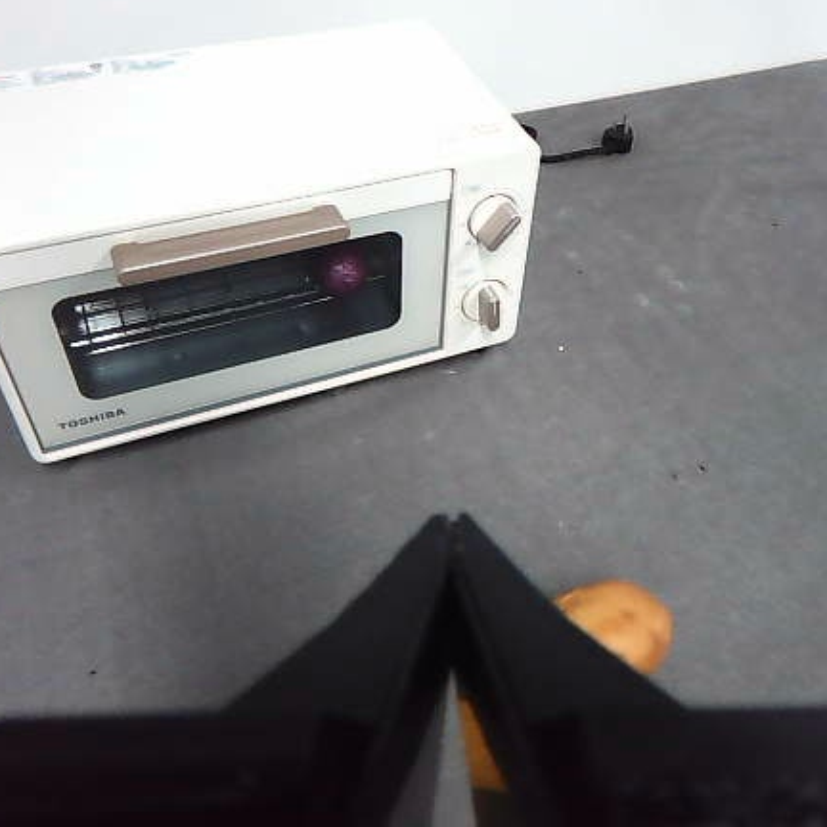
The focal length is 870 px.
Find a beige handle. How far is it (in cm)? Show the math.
Pixel: (201, 251)
Endpoints: (115, 266), (347, 222)
Apparent size = sqrt((347 - 115)^2 + (266 - 222)^2) = 236 px
Real size: about 13.3 cm
Distance = focal length * real size / apparent size = 870 * 13.3 / 236 = 49.0 cm
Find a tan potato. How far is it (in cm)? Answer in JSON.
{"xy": [615, 611], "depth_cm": 50.4}
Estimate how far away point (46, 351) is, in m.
0.531
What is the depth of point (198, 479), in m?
0.630
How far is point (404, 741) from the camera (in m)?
0.088
